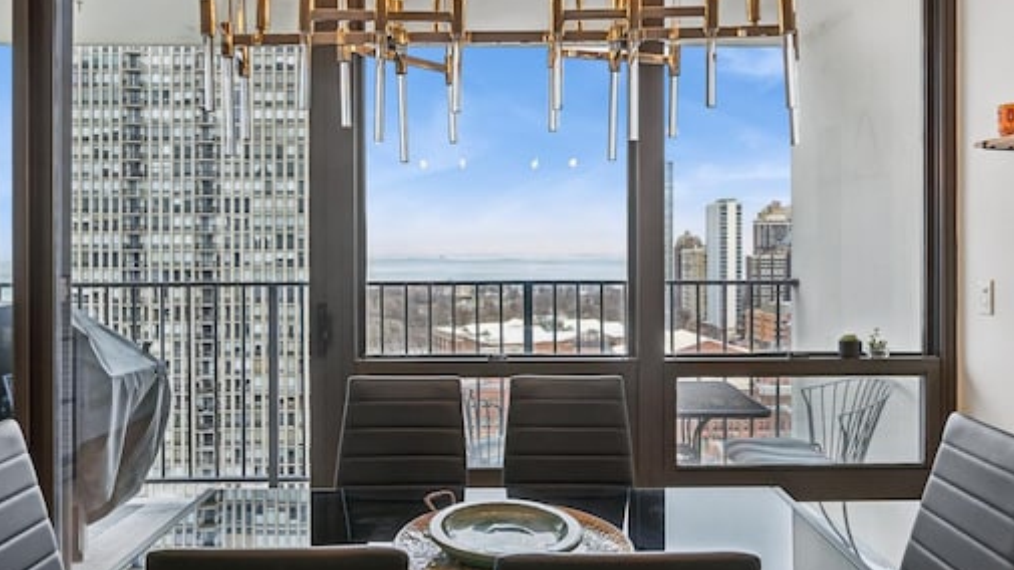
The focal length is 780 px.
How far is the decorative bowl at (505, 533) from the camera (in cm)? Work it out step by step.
Edge pixels: (431, 539), (581, 526)
Actual span: about 33.4 cm
Apparent span = sqrt((581 - 431)^2 + (539 - 526)^2) = 151 px
Depth = focal length * actual span / apparent span = 780 * 33.4 / 151 = 172.5 cm
